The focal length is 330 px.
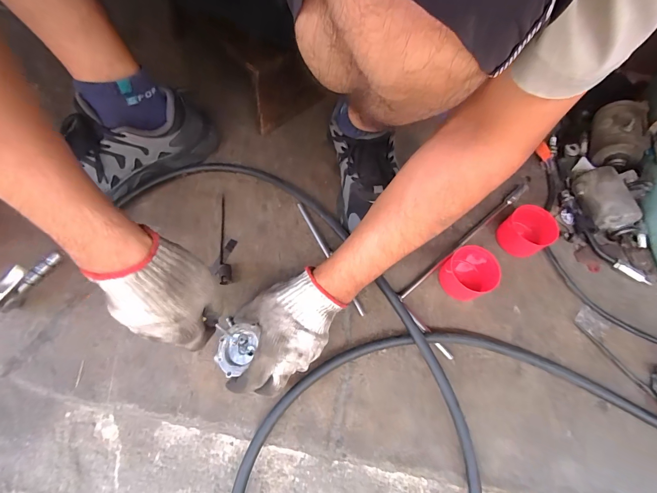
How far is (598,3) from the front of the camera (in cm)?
17.2

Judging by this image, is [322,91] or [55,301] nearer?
[55,301]

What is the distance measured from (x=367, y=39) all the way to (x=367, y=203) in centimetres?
32.1

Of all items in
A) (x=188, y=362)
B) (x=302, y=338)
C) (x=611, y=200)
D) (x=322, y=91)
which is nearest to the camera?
(x=302, y=338)

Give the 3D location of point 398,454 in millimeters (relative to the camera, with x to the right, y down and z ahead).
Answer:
(81, 241, 377)

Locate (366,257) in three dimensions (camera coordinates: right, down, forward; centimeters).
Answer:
(4.0, 1.2, 34.3)

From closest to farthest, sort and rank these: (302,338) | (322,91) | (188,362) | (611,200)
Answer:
(302,338) < (188,362) < (611,200) < (322,91)

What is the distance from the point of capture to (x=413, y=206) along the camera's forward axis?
1.037 ft

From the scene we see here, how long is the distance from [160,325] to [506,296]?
1.489 feet

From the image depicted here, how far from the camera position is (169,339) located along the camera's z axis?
0.953 ft

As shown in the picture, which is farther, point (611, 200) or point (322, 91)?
point (322, 91)

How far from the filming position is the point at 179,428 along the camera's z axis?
38.8cm

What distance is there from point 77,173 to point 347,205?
32.6 cm

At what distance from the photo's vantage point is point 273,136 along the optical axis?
573 millimetres

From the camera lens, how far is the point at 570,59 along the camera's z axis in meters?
0.194

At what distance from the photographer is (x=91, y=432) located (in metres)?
0.387

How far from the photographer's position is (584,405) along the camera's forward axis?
0.422m

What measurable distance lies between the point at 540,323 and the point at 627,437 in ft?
0.521

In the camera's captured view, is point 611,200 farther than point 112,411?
Yes

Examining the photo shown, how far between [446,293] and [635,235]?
1.092ft

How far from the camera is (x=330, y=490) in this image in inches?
14.62

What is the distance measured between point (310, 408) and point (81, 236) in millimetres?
305

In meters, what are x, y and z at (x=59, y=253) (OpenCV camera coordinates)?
(-0.355, 0.009, 0.431)
